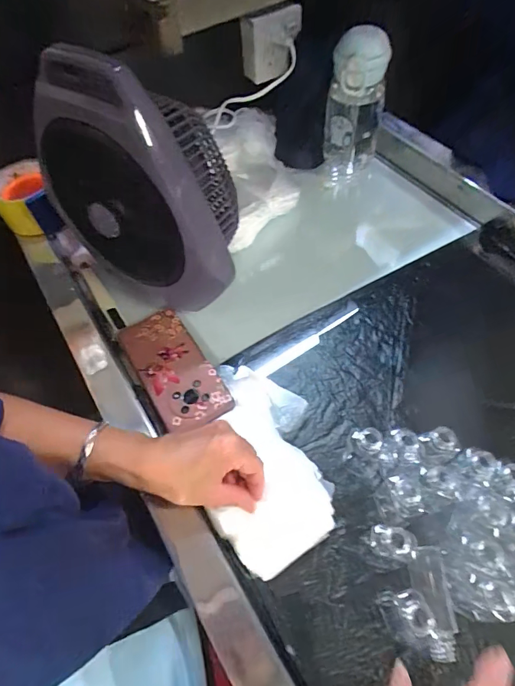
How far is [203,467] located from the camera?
0.344 meters

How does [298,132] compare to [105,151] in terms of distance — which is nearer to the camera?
[105,151]

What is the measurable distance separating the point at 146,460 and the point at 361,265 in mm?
564

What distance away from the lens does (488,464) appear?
0.348 m

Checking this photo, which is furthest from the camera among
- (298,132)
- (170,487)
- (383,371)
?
(298,132)

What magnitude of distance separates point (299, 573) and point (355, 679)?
0.085 m

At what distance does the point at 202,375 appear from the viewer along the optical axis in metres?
0.466

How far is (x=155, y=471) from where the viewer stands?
1.099ft

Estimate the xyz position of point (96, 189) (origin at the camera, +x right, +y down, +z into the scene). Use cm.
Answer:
(-17.1, -16.3, 44.0)

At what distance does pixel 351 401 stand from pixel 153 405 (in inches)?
8.58

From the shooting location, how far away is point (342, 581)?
14.70 inches

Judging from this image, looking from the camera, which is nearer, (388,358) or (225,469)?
(225,469)

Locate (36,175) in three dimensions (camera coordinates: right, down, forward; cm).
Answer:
(-30.4, -23.1, 57.1)

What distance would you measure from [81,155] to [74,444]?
0.931ft

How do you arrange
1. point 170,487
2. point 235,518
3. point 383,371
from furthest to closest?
1. point 383,371
2. point 235,518
3. point 170,487

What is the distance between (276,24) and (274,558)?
2.300ft

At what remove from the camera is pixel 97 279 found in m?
0.570

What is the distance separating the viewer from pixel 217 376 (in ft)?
1.524

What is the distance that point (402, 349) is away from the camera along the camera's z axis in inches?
19.52

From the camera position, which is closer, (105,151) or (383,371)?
(105,151)

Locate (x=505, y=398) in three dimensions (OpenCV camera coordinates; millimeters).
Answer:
(271, 60, 452)

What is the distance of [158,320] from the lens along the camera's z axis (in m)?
0.519

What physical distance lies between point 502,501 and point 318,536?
0.160 m
